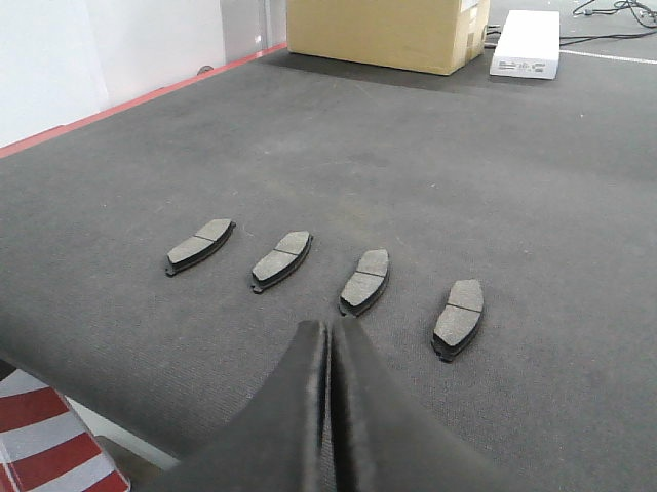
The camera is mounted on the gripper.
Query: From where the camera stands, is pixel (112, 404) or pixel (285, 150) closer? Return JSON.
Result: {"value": "pixel (112, 404)"}
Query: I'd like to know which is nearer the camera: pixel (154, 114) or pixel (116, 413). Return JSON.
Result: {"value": "pixel (116, 413)"}
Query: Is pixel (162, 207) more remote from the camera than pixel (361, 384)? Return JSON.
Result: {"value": true}
